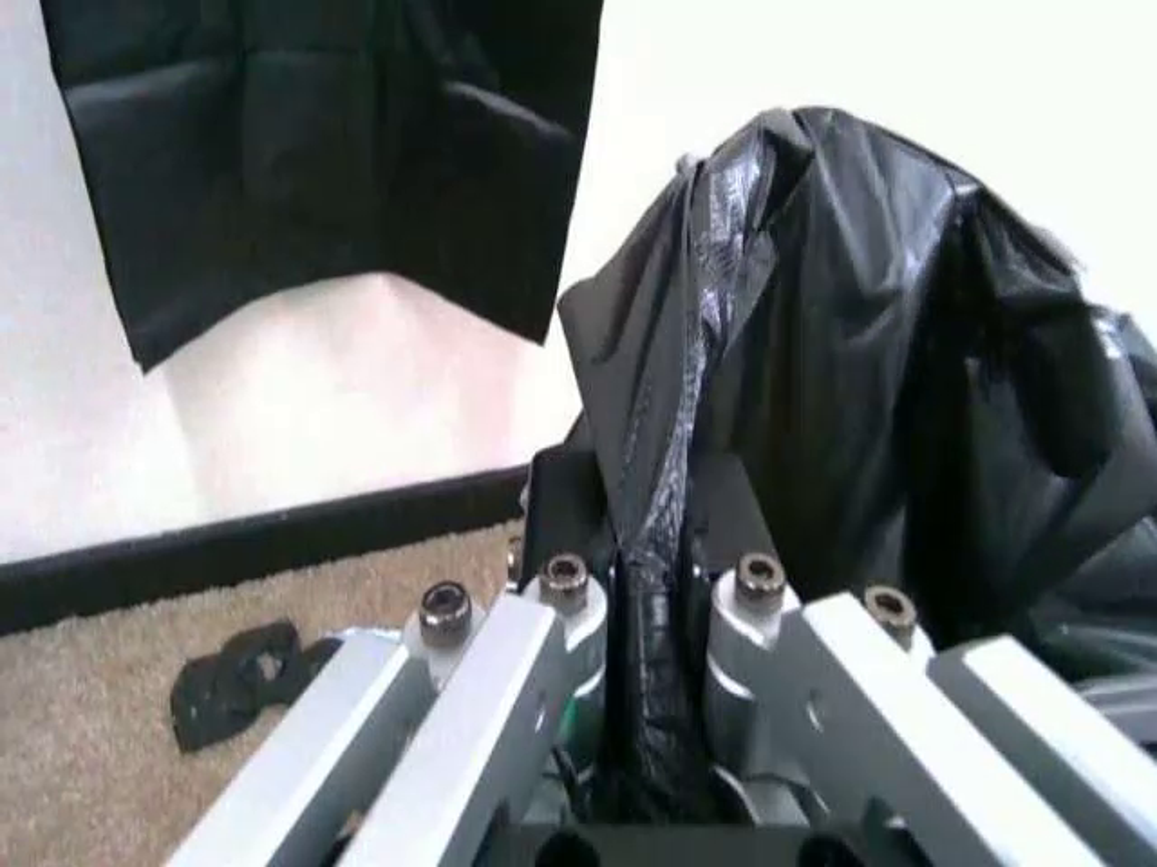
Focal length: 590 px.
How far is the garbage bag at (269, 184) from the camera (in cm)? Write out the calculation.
True size ≈ 25.5 cm
Endpoints: (87, 184), (575, 184)
Size in pixels = 575 − 87 = 488 px
Depth = focal length × true size / size in pixels = 590 × 25.5 / 488 = 30.8 cm
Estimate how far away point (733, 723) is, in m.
0.086
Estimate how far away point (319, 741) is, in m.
0.064
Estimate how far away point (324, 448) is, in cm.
48.4
